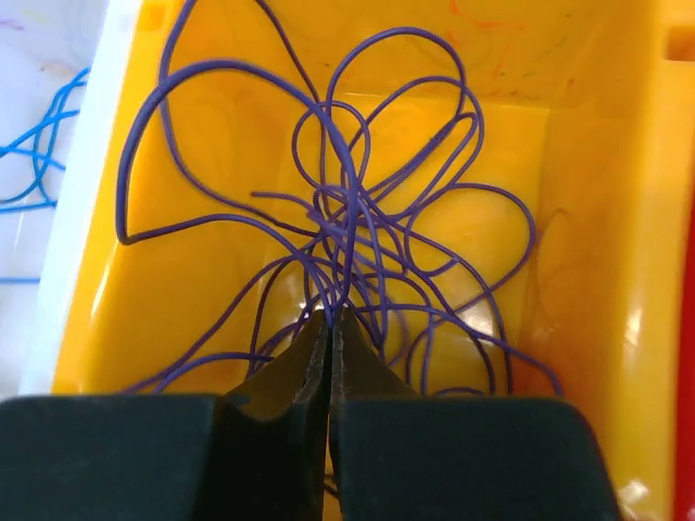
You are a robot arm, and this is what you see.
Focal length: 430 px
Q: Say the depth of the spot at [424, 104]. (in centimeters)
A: 16.8 centimeters
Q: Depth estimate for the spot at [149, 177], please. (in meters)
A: 0.112 meters
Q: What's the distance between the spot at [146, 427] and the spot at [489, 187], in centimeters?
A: 14.7 centimeters
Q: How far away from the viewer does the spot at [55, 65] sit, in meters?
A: 0.194 meters
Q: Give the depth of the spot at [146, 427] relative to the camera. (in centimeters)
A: 3.3 centimeters
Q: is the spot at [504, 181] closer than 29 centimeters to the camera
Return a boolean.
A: True
